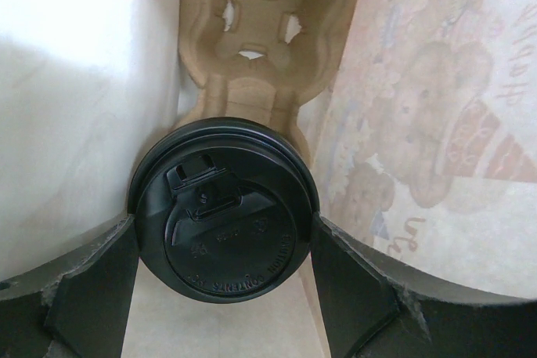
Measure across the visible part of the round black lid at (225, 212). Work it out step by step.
Real size ≈ 8.3 cm
Edges: (200, 120), (249, 299)
Size in the image = √((249 − 200)² + (299 − 120)²) = 186 px
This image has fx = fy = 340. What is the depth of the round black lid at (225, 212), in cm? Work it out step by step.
Distance = focal length × real size ÷ size in the image = 340 × 8.3 ÷ 186 = 15.2 cm
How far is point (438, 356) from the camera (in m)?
0.060
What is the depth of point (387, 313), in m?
0.075
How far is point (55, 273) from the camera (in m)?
0.084
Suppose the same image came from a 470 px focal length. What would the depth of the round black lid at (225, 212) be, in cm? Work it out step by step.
Distance = focal length × real size ÷ size in the image = 470 × 8.3 ÷ 186 = 21.0 cm
